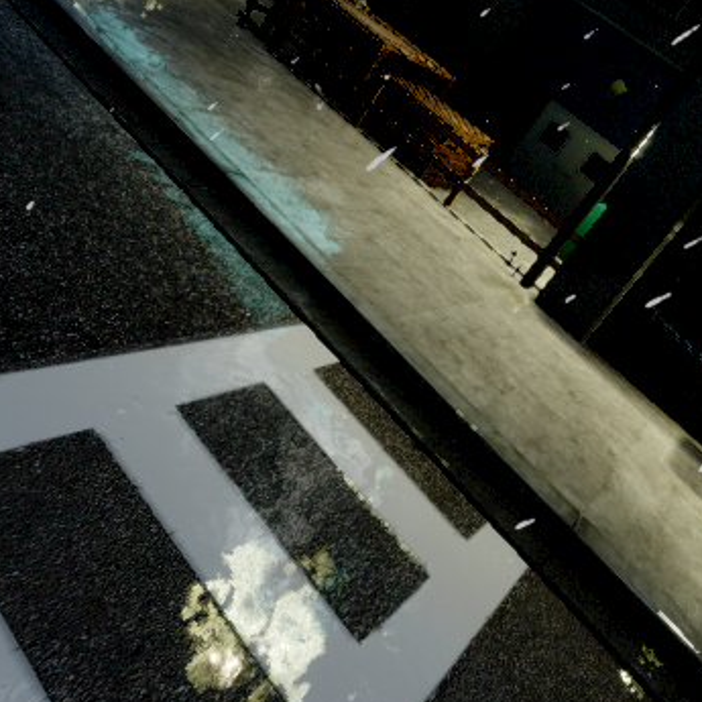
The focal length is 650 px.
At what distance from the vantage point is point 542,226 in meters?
15.5

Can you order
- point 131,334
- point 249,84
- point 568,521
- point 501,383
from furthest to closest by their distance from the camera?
point 249,84 → point 501,383 → point 568,521 → point 131,334

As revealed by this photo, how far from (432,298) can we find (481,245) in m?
3.34

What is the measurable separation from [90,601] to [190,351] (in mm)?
2033

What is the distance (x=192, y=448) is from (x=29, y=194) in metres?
2.68

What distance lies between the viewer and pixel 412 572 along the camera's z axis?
183 inches

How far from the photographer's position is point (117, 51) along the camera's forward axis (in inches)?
324

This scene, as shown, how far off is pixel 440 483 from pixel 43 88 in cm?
571

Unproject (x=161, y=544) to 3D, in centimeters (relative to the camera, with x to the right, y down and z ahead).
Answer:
(-95, 97, 389)

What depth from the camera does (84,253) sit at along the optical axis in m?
5.40

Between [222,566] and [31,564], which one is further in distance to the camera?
[222,566]

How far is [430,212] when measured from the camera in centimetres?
1044

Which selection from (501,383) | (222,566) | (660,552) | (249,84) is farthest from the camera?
(249,84)

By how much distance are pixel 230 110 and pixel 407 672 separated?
24.1 feet

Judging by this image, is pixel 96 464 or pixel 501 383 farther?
pixel 501 383

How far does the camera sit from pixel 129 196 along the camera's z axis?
20.9 ft

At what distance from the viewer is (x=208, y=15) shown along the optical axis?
12.6 metres

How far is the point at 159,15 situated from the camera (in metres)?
10.6

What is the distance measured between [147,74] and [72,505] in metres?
6.27

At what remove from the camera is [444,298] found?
791 centimetres

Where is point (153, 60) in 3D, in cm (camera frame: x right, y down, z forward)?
(-261, -393, 881)

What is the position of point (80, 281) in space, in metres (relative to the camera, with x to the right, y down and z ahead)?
(-1.91, -0.55, 5.13)

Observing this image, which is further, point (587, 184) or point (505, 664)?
point (587, 184)
